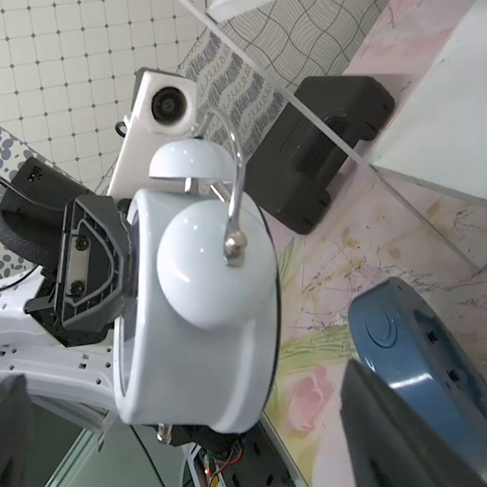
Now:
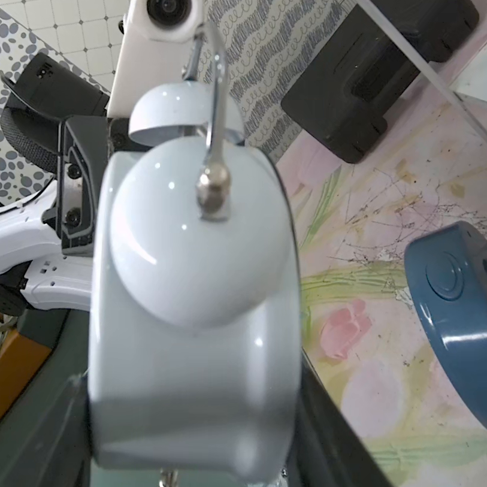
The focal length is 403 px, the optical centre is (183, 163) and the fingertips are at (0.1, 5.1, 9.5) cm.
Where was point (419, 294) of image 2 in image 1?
[362, 347]
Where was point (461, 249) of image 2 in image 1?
[392, 300]
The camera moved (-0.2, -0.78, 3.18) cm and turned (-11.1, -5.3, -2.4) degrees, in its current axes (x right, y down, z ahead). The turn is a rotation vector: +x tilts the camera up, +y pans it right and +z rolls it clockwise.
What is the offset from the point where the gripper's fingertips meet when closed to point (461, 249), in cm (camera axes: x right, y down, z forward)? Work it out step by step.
In image 1: (392, 300)
Lens distortion: small
Without the rotation = (392, 300) rotated by (11.1, 5.3, 2.4) degrees = (426, 231)
Parallax in x = 426 - 461 = -35 px
Pixels from centre = 426 - 183 = 243 px
Depth = (focal length · move right - pixels from centre · move ahead) / parallax = (403 · (-0.2) - 243 · 3.18) / (-35) = (-80.6 - 772.74) / (-35) = -853.34 / (-35) = 24.4 cm
Right of the camera ≈ 16.9 cm
Down from the camera ≈ 4.9 cm
From the fingertips = (right, down, depth) - fingertips = (16.9, 4.9, 24.4) - (0.1, 5.1, 9.5) = (16.8, -0.2, 14.9) cm
Between the fingers? no
